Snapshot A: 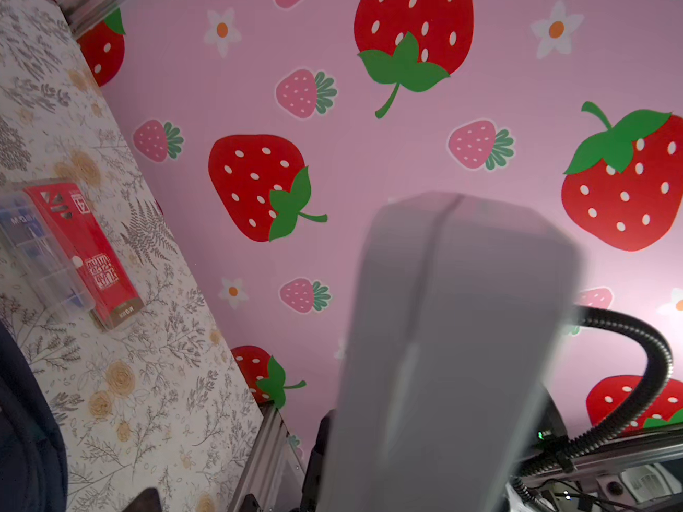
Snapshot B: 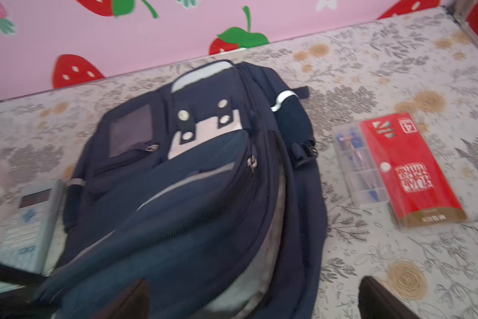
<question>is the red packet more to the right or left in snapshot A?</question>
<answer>Left.</answer>
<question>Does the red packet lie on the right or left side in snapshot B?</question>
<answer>Right.</answer>
